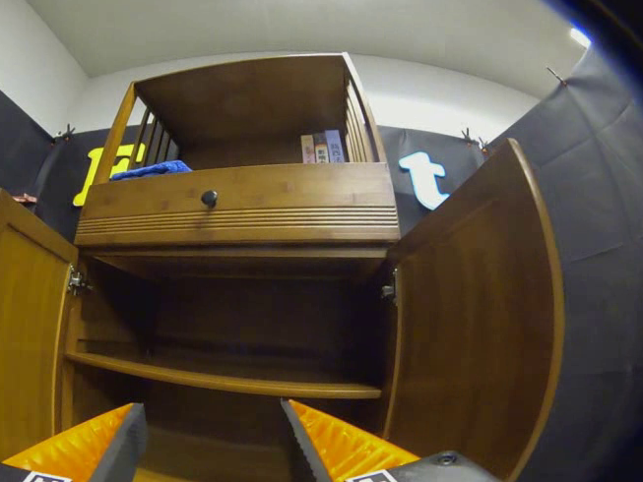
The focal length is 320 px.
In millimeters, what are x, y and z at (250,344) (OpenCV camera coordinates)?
(-169, 300, 746)

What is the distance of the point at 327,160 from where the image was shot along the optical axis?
0.803m

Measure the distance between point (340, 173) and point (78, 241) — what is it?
1.555ft

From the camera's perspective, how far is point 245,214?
0.463 metres

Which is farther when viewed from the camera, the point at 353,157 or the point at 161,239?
the point at 353,157

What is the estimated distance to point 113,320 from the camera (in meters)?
0.562

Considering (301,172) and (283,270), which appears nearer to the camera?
(301,172)

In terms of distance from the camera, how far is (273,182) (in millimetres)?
490

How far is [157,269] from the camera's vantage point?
23.14 inches

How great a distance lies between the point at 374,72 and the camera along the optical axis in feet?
6.532

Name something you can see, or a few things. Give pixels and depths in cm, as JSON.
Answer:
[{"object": "inner shelf", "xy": [224, 380], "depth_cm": 44.8}, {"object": "shoe cabinet", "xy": [238, 207], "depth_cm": 46.9}]

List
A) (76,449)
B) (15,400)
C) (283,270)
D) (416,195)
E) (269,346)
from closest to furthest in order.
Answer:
(76,449) → (15,400) → (283,270) → (269,346) → (416,195)

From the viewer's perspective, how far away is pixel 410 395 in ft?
1.068

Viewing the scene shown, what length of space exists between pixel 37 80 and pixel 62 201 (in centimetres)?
136.0

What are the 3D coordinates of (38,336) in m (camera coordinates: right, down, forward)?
(-0.413, 0.166, 0.309)

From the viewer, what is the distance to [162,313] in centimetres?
76.7

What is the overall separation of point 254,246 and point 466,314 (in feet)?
1.025

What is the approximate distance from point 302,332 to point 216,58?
2255 millimetres
